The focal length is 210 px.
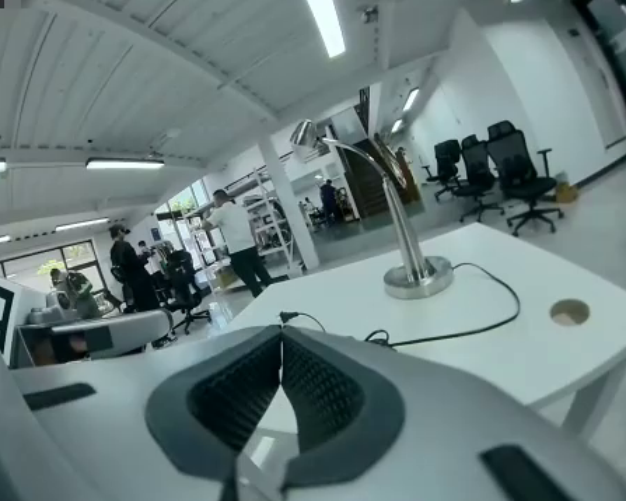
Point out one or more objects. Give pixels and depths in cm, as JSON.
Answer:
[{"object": "whole lamp", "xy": [408, 238], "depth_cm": 43.8}]

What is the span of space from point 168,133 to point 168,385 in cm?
333.0

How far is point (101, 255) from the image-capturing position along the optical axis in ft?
11.87

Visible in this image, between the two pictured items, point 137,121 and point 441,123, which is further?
point 441,123

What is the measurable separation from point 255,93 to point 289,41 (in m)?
0.98

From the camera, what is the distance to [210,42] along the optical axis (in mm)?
1345

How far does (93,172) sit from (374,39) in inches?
187.19

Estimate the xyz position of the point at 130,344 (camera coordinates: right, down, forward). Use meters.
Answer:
(-0.144, 0.082, 0.130)

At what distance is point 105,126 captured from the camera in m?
1.61

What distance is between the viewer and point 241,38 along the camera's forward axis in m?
1.46

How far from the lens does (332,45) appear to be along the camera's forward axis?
1.60 meters

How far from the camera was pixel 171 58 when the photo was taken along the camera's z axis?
3.905ft

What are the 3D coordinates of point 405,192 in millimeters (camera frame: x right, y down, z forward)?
(2121, -1272, 4599)

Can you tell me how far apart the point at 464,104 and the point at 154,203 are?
257.85 inches

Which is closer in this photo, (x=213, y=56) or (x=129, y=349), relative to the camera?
(x=129, y=349)

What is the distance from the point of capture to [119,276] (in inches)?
80.68

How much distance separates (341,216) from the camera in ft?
16.25

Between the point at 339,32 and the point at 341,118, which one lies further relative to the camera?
the point at 341,118
